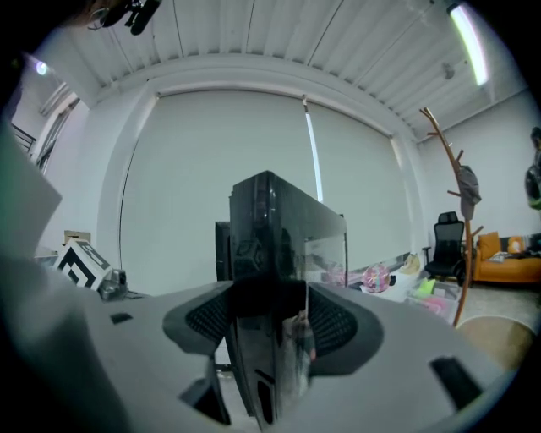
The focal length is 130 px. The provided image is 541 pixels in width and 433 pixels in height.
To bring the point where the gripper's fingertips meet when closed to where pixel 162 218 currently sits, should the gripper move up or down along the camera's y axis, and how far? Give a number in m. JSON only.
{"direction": "up", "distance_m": 0.051}

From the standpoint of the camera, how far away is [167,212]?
0.786 m

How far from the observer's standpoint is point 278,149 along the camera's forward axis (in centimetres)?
103.0

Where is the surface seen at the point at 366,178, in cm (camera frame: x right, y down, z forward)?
(109.0, -46.5, 123.2)

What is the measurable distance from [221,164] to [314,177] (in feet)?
2.590

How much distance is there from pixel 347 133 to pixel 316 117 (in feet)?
1.428

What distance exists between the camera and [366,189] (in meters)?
1.209

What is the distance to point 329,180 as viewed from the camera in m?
1.102

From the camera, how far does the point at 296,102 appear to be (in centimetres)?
115.9

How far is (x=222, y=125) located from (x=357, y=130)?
169.4 cm

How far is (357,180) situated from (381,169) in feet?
2.079

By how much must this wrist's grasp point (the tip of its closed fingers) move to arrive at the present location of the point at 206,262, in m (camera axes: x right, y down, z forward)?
(-0.450, 0.258, 0.706)

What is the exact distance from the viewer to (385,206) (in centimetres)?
126.0

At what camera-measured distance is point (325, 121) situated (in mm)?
1206

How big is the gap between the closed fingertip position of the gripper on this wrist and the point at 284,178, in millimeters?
985

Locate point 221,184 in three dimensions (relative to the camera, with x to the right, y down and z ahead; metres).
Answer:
(-0.371, -0.250, 0.895)

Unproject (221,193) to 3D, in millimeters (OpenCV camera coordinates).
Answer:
(-371, -184, 887)

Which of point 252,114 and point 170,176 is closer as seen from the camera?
point 170,176

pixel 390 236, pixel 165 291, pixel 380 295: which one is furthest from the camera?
pixel 390 236

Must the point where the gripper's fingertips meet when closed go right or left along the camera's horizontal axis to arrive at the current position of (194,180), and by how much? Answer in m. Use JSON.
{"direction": "left", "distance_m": 0.572}

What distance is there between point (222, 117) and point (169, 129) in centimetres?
51.4

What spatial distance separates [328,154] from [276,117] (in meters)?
0.639

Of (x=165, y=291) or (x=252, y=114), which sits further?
(x=252, y=114)

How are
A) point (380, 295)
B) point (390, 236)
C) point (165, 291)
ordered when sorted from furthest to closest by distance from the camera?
point (390, 236) → point (380, 295) → point (165, 291)

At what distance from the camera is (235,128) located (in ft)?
3.178

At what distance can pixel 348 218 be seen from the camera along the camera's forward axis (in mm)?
1102

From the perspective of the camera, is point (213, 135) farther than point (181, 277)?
Yes
